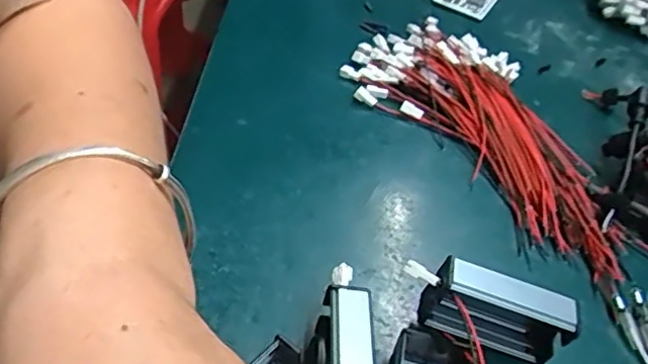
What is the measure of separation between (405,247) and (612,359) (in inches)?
3.72

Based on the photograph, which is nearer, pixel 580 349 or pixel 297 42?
pixel 580 349

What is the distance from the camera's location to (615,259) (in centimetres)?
28.4

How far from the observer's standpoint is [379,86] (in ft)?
1.212

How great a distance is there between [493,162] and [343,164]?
81 millimetres

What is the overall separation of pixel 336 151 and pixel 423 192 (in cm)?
5.0

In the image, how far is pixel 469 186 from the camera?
0.317 m

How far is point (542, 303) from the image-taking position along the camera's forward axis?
0.224 meters

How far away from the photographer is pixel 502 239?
29.1 centimetres

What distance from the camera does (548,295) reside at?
8.88 inches

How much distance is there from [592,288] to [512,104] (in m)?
0.126

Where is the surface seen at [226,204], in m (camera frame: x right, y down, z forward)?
(-0.045, 0.010, 0.282)

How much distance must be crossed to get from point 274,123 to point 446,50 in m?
0.133

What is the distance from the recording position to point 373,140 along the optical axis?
33.8 centimetres

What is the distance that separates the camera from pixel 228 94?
0.352 m

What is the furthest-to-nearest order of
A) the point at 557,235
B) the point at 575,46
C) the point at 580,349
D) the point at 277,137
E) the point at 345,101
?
the point at 575,46
the point at 345,101
the point at 277,137
the point at 557,235
the point at 580,349

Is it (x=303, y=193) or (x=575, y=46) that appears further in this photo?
(x=575, y=46)

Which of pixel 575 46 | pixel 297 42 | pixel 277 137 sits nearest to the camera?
pixel 277 137

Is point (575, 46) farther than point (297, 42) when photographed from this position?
Yes

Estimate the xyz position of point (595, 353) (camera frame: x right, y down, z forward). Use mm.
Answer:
(109, 69, 249)

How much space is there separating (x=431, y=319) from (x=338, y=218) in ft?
0.239

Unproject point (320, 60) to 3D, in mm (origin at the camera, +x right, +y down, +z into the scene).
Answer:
(-2, -78, 395)

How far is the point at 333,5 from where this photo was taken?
0.462 meters
